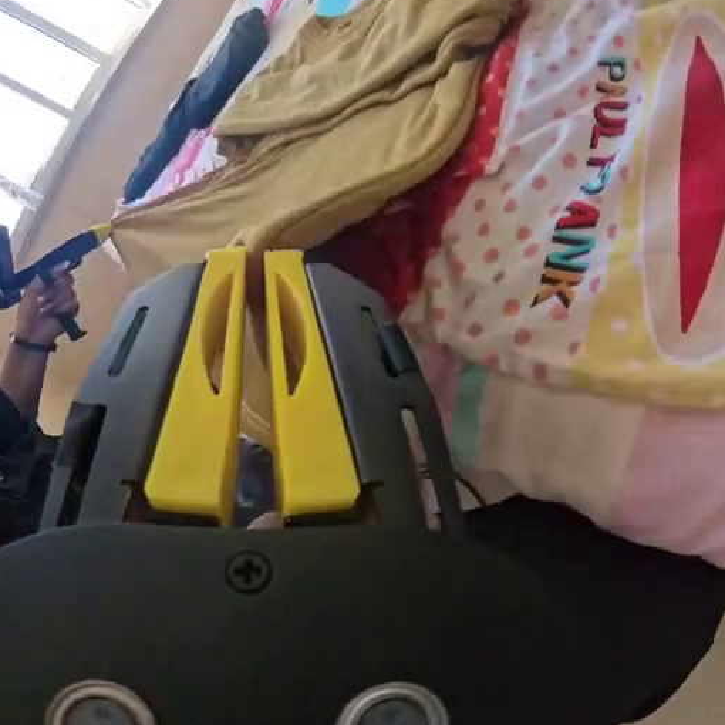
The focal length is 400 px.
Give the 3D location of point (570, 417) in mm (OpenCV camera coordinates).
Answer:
(120, 35, 223)

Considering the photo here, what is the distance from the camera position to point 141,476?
0.062 metres

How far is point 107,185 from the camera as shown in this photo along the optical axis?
1541 millimetres

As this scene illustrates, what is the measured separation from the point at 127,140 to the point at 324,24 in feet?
5.189

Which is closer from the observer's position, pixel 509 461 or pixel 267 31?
pixel 509 461

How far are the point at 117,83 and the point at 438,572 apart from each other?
89.76 inches

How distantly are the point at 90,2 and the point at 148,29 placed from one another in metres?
0.469

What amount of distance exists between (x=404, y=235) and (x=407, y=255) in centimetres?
1.8

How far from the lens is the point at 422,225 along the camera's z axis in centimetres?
30.3

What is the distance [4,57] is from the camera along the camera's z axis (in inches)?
40.62

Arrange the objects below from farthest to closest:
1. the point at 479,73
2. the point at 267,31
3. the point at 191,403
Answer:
the point at 267,31 → the point at 479,73 → the point at 191,403

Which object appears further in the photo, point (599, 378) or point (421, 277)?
point (421, 277)

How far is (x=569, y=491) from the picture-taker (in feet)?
0.749

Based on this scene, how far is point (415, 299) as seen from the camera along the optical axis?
29.8 centimetres

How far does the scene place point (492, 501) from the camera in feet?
0.888

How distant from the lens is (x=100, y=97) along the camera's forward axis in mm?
1368

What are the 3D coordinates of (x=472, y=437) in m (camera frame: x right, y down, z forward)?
(0.074, 0.051, 0.271)

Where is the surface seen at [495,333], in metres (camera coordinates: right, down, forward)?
(0.084, -0.015, 0.250)

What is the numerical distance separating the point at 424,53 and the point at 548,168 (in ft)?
0.684

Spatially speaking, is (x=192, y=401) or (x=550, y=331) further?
(x=550, y=331)

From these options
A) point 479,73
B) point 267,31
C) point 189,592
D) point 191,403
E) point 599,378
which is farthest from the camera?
point 267,31

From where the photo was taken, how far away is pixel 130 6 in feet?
4.439

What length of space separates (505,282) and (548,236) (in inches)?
1.52
